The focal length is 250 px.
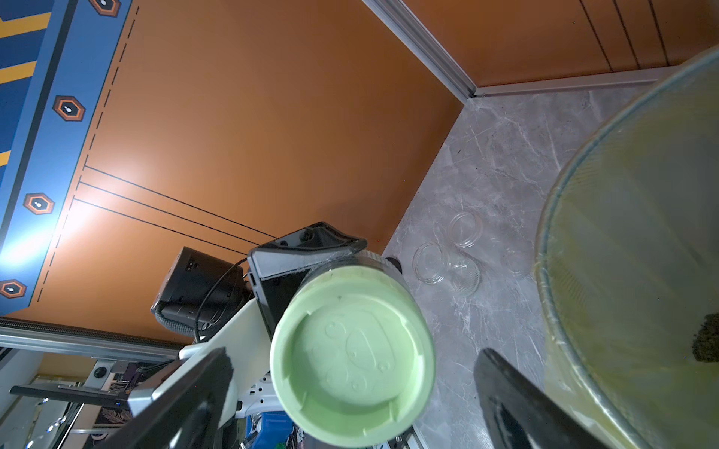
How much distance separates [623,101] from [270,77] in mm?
680

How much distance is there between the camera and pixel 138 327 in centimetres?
66.6

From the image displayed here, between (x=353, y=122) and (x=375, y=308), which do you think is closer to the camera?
(x=375, y=308)

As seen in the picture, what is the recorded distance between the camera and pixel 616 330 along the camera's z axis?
8.11 inches

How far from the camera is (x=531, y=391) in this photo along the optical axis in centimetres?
7.2

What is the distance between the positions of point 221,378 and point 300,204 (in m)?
0.637

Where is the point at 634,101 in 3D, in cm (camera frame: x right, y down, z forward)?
(20.5, -7.9, 18.1)

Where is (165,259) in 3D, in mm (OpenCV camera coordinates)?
(-471, 95, 635)

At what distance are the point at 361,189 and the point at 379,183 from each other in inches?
2.40

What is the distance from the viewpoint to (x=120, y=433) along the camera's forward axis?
0.060 metres

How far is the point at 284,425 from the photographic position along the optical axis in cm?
83.4

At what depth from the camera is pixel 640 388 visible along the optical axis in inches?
6.43

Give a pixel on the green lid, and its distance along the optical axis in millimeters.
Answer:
(352, 362), 121 millimeters

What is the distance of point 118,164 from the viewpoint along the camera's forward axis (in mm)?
539

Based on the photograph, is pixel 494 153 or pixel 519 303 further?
pixel 494 153

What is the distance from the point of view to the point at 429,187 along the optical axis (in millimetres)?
741

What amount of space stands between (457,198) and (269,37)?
564 millimetres

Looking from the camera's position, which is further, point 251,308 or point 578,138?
point 578,138
